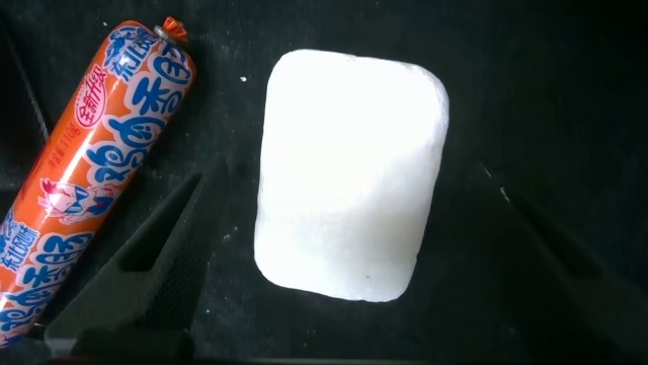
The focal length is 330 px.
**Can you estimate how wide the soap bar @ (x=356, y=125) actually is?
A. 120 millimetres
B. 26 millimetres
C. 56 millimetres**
C

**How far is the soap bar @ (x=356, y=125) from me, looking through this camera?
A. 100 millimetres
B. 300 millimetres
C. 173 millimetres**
A

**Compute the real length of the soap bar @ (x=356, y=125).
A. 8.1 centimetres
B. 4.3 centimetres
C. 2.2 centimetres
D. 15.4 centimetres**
A

